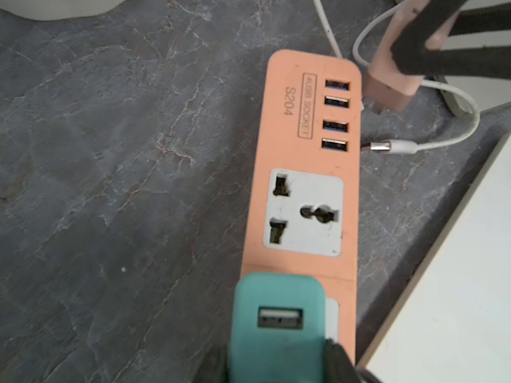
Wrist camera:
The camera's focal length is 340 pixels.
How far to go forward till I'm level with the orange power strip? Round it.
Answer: 0.06 meters
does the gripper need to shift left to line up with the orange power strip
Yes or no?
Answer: No
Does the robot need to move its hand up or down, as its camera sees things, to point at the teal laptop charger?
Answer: Up
